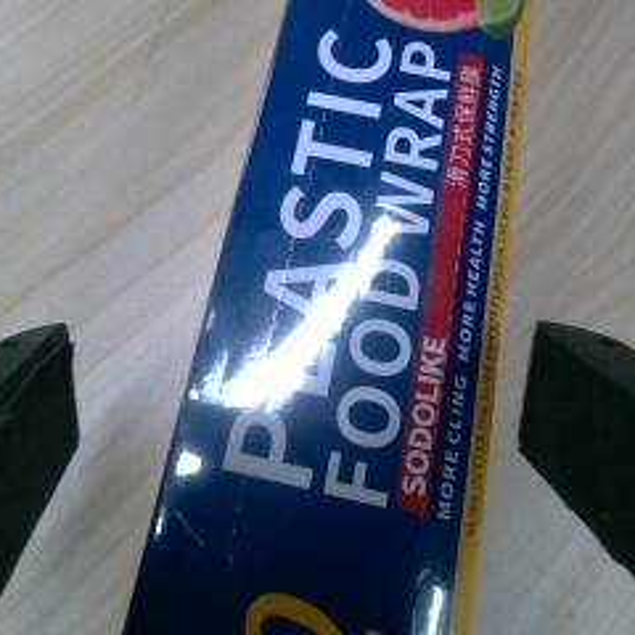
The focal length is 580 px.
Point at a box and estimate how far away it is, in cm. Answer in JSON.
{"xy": [316, 525], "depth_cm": 8.0}
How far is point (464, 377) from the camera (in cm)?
8.6
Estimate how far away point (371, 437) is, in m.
0.083
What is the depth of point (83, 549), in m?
0.130
